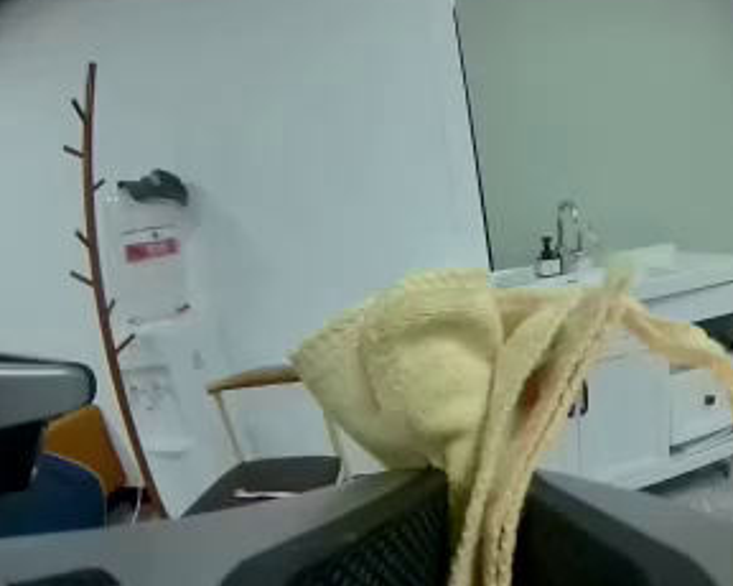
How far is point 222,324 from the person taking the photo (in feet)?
5.15

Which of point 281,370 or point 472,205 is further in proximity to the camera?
point 472,205

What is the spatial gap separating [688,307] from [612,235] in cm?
67.9

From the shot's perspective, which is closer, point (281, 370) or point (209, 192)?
point (281, 370)

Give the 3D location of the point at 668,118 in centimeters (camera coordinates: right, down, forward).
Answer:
(131.2, -81.4, 127.8)

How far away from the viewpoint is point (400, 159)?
137.4cm

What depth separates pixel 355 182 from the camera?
4.640 feet

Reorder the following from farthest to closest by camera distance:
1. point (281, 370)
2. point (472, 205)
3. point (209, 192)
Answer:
point (209, 192) > point (472, 205) > point (281, 370)

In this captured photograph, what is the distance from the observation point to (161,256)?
1411 mm

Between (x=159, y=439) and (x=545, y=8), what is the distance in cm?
235.9

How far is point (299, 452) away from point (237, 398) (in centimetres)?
32.8

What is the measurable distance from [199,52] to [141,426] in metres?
1.46

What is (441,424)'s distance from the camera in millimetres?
94

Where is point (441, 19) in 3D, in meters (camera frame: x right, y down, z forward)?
(0.231, -1.059, 1.281)

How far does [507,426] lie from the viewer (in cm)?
8.7

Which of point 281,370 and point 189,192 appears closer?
point 281,370

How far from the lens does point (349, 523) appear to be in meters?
0.07

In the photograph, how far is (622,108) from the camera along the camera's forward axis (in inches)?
51.94

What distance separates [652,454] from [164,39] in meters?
2.41

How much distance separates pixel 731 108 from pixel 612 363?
1589mm

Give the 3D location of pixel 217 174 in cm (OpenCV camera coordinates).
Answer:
(-59.3, -44.9, 150.2)

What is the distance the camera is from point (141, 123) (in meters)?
1.54

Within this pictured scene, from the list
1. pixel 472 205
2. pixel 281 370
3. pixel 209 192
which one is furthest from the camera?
pixel 209 192
